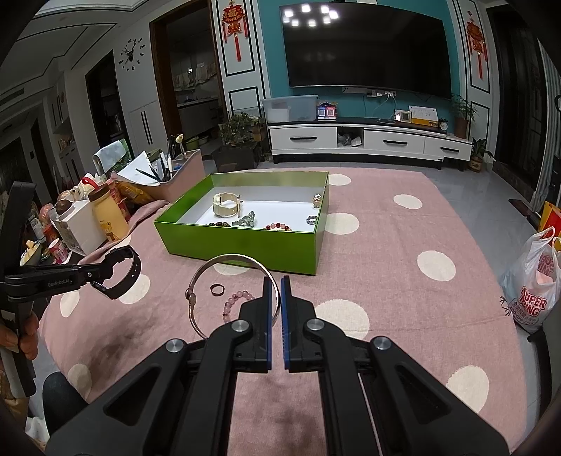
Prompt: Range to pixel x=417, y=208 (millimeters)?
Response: 400 millimeters

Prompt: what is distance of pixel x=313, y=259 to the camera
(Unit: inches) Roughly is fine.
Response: 11 inches

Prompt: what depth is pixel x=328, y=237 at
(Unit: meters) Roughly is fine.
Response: 0.36 meters

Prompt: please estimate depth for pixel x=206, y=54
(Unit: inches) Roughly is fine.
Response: 116 inches

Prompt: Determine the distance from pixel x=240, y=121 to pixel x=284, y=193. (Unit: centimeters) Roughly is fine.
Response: 175 centimeters

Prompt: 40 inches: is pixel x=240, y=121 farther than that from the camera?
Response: Yes

